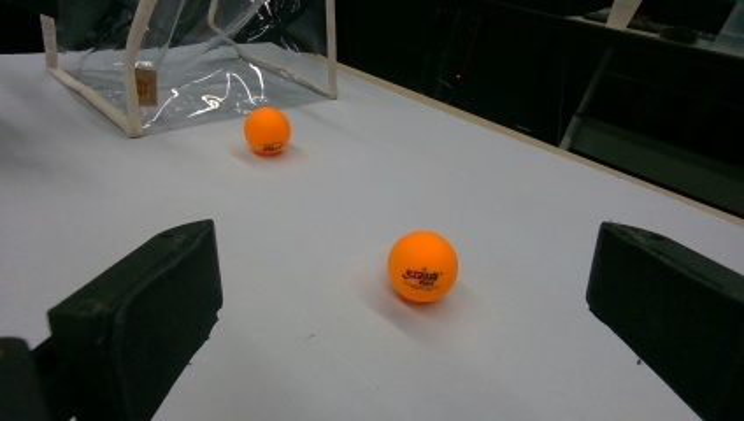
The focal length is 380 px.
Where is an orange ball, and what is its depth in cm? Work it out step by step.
Position in the image: (267, 128)
Endpoints: (244, 130), (290, 130)
Apparent size = 290 - 244 = 46 px
Real size ~ 3.9 cm
Depth = focal length * real size / apparent size = 380 * 3.9 / 46 = 32.2 cm
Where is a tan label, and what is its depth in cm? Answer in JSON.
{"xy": [146, 76], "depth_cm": 33.3}
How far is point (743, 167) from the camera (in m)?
1.013
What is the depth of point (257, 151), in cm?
34.6
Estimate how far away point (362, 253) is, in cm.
25.3
